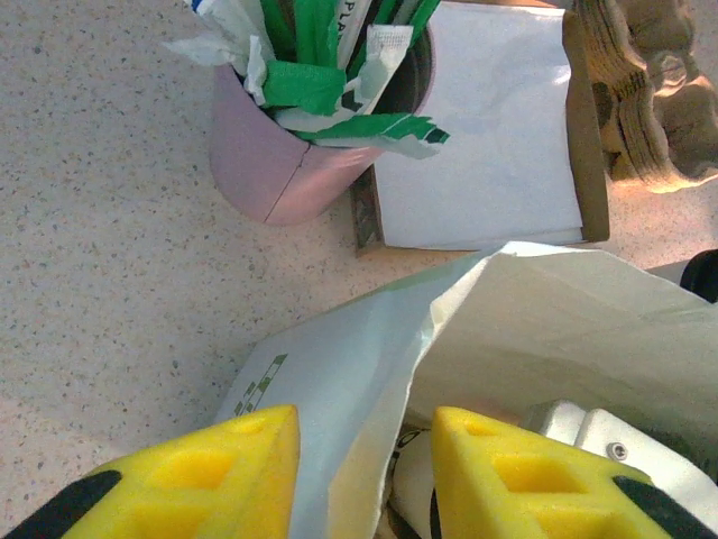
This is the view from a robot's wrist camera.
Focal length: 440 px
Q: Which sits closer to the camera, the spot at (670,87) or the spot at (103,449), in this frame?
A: the spot at (103,449)
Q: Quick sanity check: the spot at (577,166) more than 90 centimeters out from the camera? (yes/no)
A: no
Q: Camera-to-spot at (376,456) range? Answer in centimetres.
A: 7.7 centimeters
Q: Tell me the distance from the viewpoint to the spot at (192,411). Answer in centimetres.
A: 29.9 centimeters
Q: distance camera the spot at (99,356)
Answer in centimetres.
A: 28.5 centimeters
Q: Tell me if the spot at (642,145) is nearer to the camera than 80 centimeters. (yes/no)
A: yes
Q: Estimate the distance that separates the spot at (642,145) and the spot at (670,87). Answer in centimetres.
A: 6.5 centimeters
